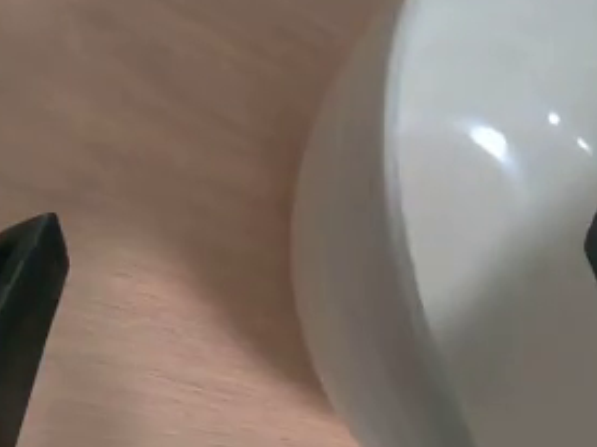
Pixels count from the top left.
Query: depth from camera for the spot at (x=276, y=18)
Give it in centimetres. Format: JSON
Result: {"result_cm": 16.5}
Query: Check whether the spot at (x=81, y=389) lies at a greater depth than the spot at (x=289, y=157). Format: JSON
Result: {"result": false}
Query: In this picture, how far from the camera is the spot at (x=181, y=131), in centimetres? Format: JSON
Result: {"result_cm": 15.5}
Query: what is distance of the spot at (x=522, y=220) to the camera
Give it in centimetres. Format: JSON
Result: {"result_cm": 19.4}
Query: How far away from the viewer does the spot at (x=70, y=142) sit, in centimetres? Format: JSON
Result: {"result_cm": 14.4}
